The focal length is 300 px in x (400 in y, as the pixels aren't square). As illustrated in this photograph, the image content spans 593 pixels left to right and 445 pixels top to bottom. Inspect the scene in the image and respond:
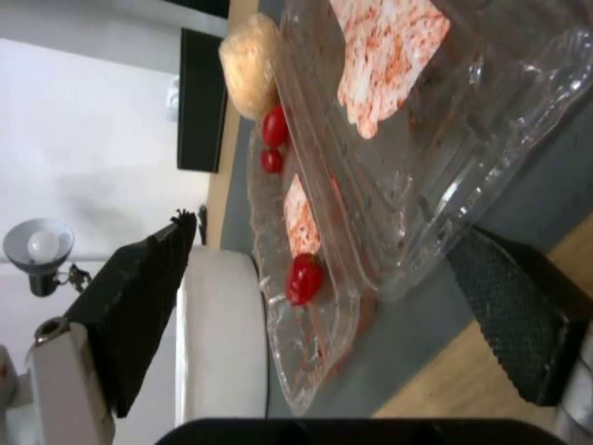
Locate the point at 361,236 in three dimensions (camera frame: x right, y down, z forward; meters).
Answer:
(0.035, 0.007, 0.164)

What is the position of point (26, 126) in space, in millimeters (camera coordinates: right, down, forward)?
(-612, -157, 677)

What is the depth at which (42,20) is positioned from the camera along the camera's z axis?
0.633 m

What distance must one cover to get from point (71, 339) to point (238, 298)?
0.897ft

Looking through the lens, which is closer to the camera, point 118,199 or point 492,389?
point 492,389

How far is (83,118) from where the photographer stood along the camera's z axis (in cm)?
70.2

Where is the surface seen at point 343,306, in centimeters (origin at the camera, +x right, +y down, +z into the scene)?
(2.3, 3.3, 15.2)

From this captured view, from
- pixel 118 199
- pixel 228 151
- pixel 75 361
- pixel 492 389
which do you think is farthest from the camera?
pixel 118 199

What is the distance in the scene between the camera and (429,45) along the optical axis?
12.4cm

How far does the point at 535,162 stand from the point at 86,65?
791mm

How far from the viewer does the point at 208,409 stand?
0.288 m

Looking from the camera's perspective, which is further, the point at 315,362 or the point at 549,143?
the point at 315,362

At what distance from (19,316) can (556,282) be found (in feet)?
4.364

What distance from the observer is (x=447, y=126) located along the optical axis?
0.392 ft

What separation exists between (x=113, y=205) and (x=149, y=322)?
921mm

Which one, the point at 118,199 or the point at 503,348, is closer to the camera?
the point at 503,348

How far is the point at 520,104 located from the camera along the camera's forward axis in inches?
3.81

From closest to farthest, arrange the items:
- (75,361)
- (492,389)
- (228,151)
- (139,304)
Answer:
(75,361) → (139,304) → (492,389) → (228,151)

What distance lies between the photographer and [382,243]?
6.04 inches

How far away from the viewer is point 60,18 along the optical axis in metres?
0.657

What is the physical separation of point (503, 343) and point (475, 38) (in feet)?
0.266

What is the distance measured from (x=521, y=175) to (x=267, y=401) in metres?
0.307

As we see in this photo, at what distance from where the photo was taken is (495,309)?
92 millimetres
